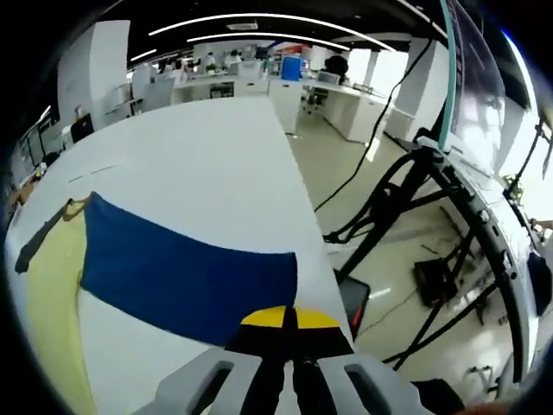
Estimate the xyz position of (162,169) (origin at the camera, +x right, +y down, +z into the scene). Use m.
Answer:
(-0.254, -0.110, 0.302)

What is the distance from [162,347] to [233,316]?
0.09 metres

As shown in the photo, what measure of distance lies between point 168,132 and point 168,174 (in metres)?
0.27

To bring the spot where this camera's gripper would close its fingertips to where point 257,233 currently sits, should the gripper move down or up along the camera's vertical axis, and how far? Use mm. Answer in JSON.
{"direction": "up", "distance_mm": 41}

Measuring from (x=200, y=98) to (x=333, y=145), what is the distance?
10.508 ft

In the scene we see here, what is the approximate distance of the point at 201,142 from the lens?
385 millimetres

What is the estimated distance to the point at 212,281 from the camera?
16.5 centimetres

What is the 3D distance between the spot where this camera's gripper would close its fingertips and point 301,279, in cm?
6.6

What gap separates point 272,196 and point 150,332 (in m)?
0.25

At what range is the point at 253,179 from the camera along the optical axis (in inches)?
11.80

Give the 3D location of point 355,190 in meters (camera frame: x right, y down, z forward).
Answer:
(0.662, -0.303, 1.646)

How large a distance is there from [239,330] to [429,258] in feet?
5.58

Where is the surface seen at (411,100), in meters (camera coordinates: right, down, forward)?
(2.533, -2.458, 2.434)

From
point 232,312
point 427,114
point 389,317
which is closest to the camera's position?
point 232,312

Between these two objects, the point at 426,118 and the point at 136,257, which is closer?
the point at 136,257

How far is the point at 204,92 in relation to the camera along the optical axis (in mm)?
3077

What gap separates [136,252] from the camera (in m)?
0.17

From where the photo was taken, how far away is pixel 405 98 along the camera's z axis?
8.381ft

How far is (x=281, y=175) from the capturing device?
314 mm

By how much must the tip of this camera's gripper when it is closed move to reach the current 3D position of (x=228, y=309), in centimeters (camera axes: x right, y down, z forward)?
(-6.4, 2.4, 2.1)

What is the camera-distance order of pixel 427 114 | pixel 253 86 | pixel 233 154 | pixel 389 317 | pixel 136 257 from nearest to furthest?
pixel 136 257
pixel 233 154
pixel 389 317
pixel 253 86
pixel 427 114

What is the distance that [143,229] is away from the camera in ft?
0.64

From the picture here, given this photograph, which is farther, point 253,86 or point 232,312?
point 253,86

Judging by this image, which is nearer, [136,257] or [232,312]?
[232,312]

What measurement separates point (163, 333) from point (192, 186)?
227 millimetres

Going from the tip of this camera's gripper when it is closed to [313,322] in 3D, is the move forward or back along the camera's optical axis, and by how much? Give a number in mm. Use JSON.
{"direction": "back", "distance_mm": 40}

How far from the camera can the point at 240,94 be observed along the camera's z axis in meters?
1.68
